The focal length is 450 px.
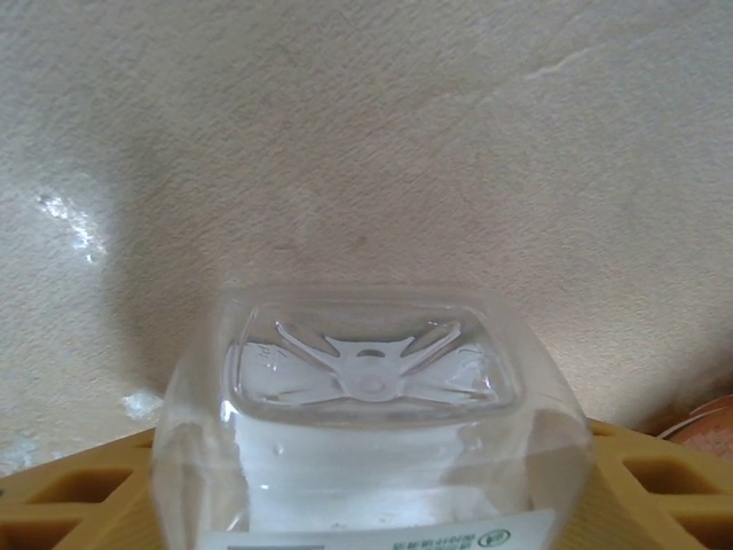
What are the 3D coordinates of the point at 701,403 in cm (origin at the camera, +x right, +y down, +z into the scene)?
(9.9, 3.9, 12.9)

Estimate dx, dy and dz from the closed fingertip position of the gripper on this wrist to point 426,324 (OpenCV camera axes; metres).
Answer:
(0.013, -0.023, 0.001)

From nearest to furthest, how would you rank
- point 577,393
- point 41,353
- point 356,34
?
point 356,34, point 41,353, point 577,393

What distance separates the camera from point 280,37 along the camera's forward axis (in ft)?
0.220

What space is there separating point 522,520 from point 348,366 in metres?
0.038

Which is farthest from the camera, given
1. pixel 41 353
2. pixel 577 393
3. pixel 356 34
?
pixel 577 393

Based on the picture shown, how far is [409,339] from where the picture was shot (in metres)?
0.092

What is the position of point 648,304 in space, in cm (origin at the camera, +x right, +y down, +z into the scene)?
(6.9, 0.8, 10.7)

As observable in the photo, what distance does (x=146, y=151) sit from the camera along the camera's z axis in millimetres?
72

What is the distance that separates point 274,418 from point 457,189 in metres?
0.052

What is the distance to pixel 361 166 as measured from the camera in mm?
79

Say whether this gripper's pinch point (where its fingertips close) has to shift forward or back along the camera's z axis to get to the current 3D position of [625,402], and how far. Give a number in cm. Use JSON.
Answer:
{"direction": "forward", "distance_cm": 3.1}

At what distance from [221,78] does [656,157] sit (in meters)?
0.082

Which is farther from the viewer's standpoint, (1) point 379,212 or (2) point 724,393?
(2) point 724,393

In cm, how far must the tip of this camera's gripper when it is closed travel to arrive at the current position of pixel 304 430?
2.7

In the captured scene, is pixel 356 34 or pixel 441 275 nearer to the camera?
pixel 356 34

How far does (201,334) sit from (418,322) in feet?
0.149

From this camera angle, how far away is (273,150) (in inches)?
2.97

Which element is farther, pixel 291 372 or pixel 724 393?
pixel 724 393

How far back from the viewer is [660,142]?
0.085 meters

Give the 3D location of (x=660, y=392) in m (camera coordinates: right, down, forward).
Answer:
(0.084, 0.034, 0.125)

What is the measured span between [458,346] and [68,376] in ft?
0.268

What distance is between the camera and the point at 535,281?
98 mm

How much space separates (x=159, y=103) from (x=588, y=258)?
0.291 ft

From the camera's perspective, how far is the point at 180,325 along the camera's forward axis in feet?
0.296

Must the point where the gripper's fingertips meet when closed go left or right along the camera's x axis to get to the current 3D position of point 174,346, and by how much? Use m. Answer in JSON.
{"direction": "left", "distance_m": 0.040}

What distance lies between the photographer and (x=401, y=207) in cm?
8.4
